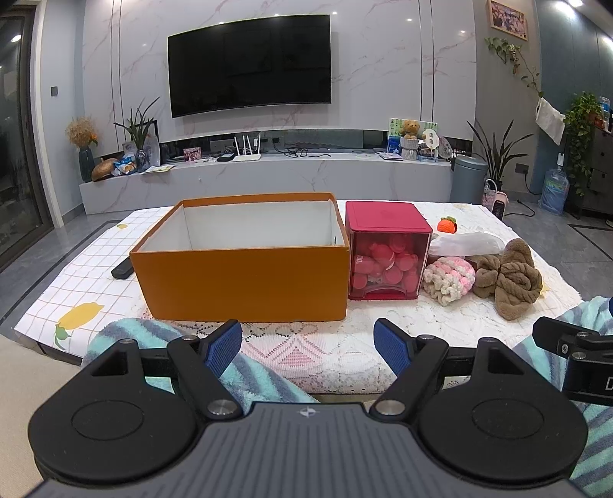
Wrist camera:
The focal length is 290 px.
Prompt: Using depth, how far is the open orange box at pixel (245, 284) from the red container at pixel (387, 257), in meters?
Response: 0.194 m

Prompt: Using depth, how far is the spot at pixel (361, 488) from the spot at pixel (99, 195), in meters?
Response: 2.654 m

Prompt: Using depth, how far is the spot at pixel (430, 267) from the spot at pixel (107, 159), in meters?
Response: 2.652 m

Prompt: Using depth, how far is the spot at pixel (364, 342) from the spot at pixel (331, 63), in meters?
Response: 1.960 m

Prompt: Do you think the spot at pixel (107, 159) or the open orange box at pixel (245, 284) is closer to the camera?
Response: The open orange box at pixel (245, 284)

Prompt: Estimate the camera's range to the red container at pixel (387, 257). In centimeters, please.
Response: 38.7 cm

